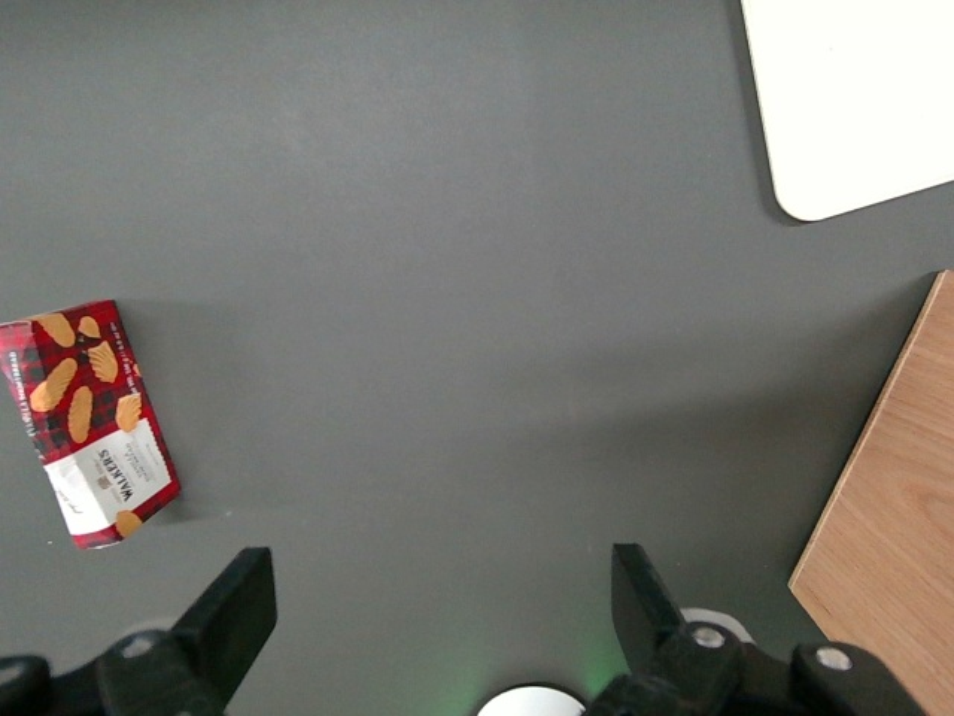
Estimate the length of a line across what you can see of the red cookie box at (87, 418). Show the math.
Physical span ≈ 20.9 cm
Opposite edges: (50, 314), (129, 533)
Span in pixels = sqrt((129 - 50)^2 + (533 - 314)^2) = 233 px
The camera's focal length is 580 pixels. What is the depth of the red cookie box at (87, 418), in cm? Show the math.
Depth = focal length * physical span / span in pixels = 580 * 20.9 / 233 = 52.0 cm
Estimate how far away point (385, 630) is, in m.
0.66
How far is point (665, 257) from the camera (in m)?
0.53
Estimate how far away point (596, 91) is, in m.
0.50
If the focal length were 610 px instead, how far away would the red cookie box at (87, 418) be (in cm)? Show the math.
Depth = focal length * physical span / span in pixels = 610 * 20.9 / 233 = 54.7 cm
